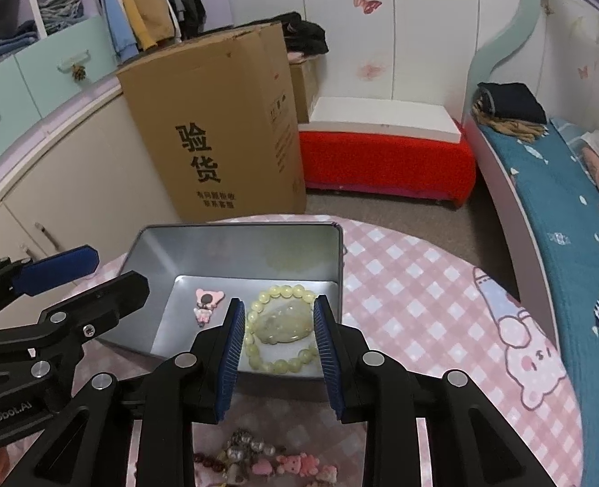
Give me the range from the camera to the metal tin at 235,252. Measure in millimeters. Answer: 199
the depth at the spot at 67,140 in millimeters? Answer: 522
Estimate how far the desk at 439,302 lies from the spot at 469,39 in the physical scene. Measure in millimeters. Answer: 1354
Depth of the carved pale pendant at 283,325 from the viewer in millimeters? Answer: 194
The desk at 439,302 vs the spot at 152,119: is the first one farther from the camera? (yes/no) Answer: No
What's the range from the camera to the spot at 374,140 in millimeters? Answer: 1033
